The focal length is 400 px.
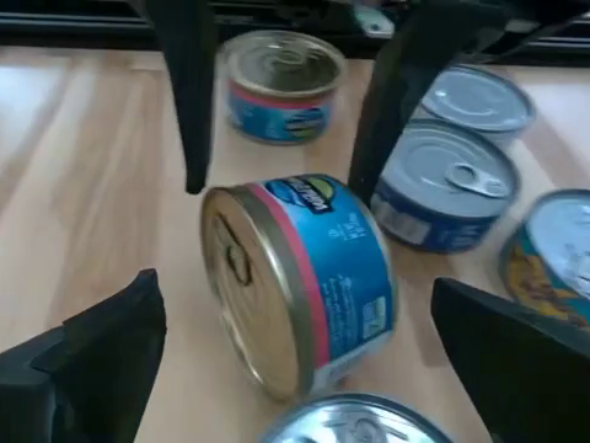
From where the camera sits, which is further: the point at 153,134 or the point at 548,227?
the point at 153,134

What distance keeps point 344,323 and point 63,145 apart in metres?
0.235

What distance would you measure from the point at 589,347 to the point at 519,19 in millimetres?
117

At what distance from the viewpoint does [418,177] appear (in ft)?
0.763

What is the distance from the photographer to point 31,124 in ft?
0.897

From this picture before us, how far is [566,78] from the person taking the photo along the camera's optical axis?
1.320ft

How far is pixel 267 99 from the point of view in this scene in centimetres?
26.1

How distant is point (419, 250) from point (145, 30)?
29.7 centimetres

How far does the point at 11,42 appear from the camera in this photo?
340 mm

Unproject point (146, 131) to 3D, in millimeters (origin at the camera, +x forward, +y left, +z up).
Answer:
(282, 107, 65)

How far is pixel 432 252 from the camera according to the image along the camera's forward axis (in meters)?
0.238

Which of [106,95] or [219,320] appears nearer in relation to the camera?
[219,320]

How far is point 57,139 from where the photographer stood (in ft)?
0.872

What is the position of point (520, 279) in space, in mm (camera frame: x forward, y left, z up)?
(215, -117, -31)

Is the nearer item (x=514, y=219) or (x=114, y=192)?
(x=114, y=192)

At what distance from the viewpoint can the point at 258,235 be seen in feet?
0.419

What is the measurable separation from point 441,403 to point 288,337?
0.096m

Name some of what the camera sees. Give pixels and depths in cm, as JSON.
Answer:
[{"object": "tin", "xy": [299, 283], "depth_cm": 12.3}]
